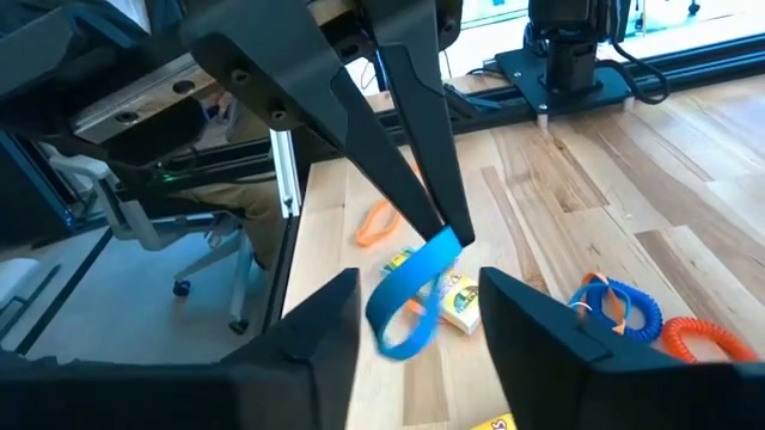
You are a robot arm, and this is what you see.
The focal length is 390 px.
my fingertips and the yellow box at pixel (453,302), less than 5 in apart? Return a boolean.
false
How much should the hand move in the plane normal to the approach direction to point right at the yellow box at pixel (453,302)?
right 1.5 in; down 4.5 in
